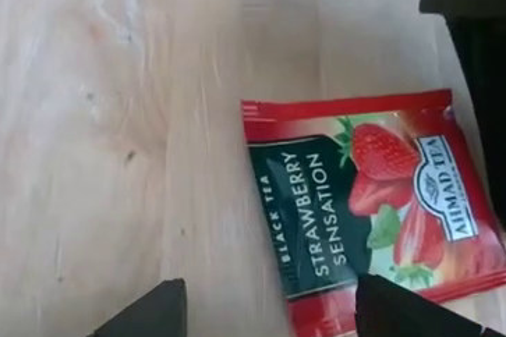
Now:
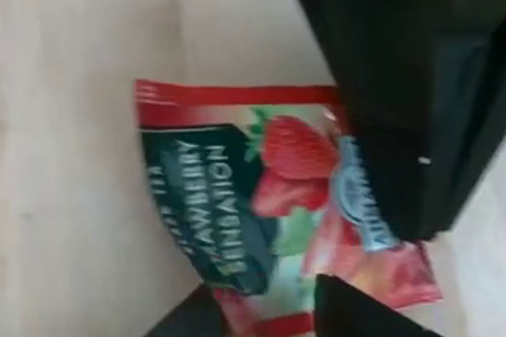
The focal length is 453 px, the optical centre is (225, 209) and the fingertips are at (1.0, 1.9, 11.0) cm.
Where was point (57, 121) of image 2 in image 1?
[210, 144]
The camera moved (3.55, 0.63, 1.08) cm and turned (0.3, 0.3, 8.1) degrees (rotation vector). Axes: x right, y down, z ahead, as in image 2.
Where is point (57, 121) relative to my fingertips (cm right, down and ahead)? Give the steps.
Match in image 1: (210, 144)
Lens distortion: small
With the camera's turn undone = (210, 144) rotated by (-0.3, -0.3, -8.1) degrees = (199, 149)
Disparity in x = 199 - 57 = 142 px
Pixels from centre = 199 - 225 = -26 px
Depth = (focal length * move right - pixels from centre * move ahead) / disparity = (453 * 3.55 - (-26) * 1.08) / 142 = (1608.15 - (-28.08)) / 142 = 1636.23 / 142 = 11.5 cm
Right of the camera = (x - centre x) * depth / focal length = (57 - 225) * 11.5 / 453 = -4.3 cm
Down from the camera = (y - centre y) * depth / focal length = (121 - 209) * 11.5 / 453 = -2.2 cm
Offset = (right, down, depth) - fingertips = (-4.3, -2.2, 11.5) - (1.0, 1.9, 11.0) = (-5.3, -4.1, 0.5) cm
Between the fingers? no
